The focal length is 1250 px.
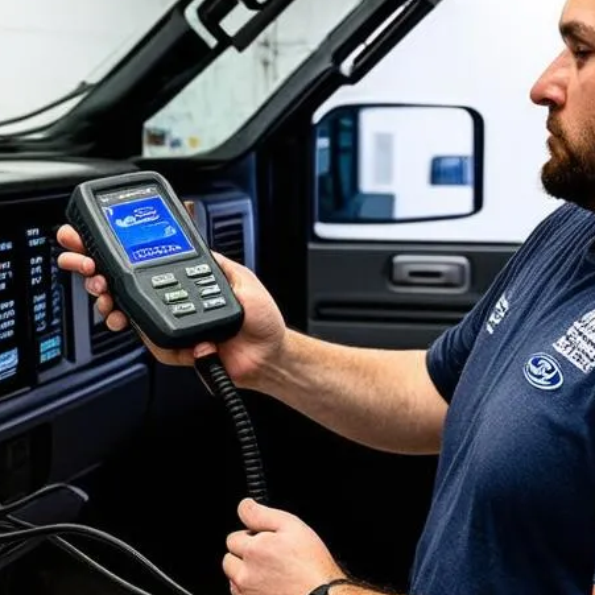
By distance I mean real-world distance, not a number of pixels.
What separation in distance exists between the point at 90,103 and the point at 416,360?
2.28 metres

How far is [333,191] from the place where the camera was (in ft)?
12.5

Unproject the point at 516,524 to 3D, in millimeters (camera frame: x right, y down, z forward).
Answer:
(206, 215, 1181)

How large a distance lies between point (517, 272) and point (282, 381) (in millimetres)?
332

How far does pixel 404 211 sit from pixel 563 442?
104 inches

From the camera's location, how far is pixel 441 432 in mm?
1622

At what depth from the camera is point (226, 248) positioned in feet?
11.8

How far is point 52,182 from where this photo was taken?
294 centimetres

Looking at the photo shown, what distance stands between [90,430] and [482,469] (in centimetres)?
213

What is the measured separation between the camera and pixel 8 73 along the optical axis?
4.17 metres

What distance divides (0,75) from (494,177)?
3.41m

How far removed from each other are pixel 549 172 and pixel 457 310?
7.69 ft

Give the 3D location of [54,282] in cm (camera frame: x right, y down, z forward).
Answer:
(-57, -3, 293)

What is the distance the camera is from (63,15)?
4.46m

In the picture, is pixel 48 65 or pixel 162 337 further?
pixel 48 65

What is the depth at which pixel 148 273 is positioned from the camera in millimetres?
1426

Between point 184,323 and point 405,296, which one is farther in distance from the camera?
point 405,296

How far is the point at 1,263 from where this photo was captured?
9.01 ft

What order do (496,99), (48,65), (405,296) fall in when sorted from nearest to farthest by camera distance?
(405,296) < (48,65) < (496,99)

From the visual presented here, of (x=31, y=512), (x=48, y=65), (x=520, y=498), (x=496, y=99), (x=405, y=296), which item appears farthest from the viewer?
(x=496, y=99)

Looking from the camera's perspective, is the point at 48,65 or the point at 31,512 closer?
the point at 31,512

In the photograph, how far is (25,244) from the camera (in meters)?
2.82

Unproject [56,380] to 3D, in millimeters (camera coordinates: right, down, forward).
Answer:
(-574, 198, 2946)
